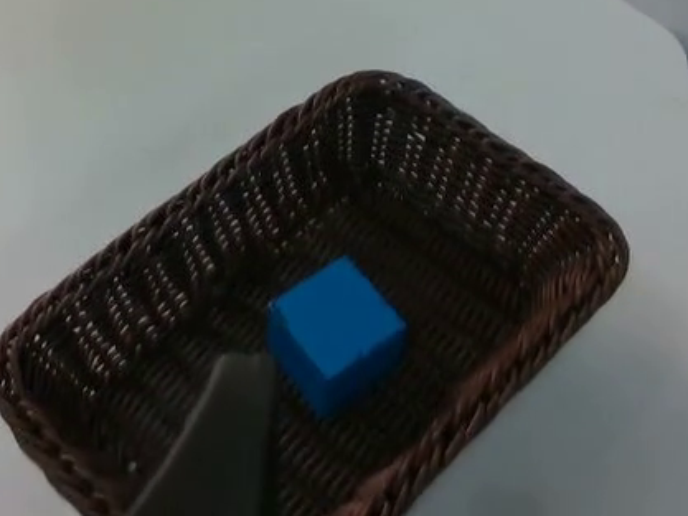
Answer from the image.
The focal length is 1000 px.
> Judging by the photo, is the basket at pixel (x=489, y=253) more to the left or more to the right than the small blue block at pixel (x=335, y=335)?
right
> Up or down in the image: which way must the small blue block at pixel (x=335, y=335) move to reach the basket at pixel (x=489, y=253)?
up
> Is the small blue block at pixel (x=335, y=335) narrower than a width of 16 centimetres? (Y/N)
Y
